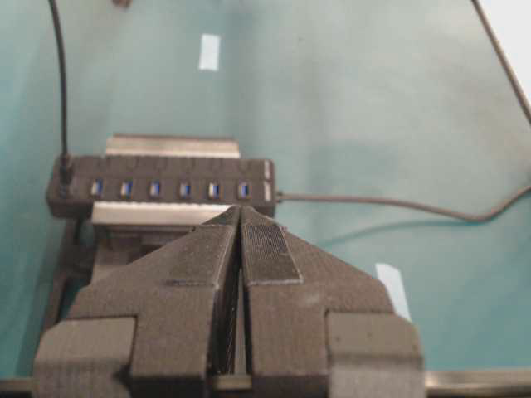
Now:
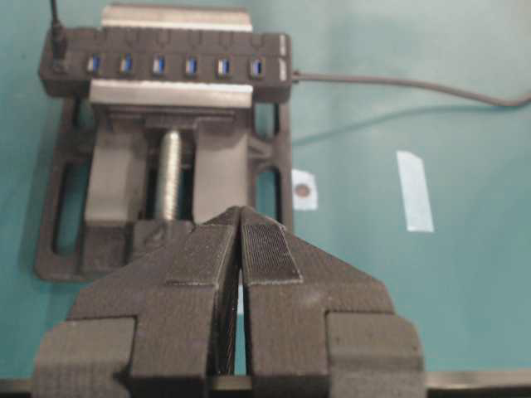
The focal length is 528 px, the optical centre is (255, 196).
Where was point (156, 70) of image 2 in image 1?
[153, 193]
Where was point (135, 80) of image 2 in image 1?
[134, 201]
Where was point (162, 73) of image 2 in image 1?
[158, 195]
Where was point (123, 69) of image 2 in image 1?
[123, 192]
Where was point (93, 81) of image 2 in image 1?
[95, 203]
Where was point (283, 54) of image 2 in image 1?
[267, 177]
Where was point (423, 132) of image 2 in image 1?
[399, 245]
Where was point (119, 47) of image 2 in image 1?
[120, 173]
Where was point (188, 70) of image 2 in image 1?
[182, 193]
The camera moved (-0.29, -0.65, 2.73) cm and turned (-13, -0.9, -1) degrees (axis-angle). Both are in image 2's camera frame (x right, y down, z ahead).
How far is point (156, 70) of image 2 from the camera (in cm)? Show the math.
In image 1: (153, 193)
Lens distortion: small
Without the rotation = (153, 193) rotated by (13, 0.9, 1) degrees = (160, 69)
Parallax in x = 160 − 156 = 4 px, too small to triangulate
Depth by eye ≈ 31.8 cm
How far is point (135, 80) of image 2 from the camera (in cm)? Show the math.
In image 1: (134, 201)
Lens distortion: small
Without the rotation = (134, 201) rotated by (13, 0.9, 1) degrees = (141, 77)
Parallax in x = 141 − 135 = 6 px, too small to triangulate
Depth by eye ≈ 31.5 cm
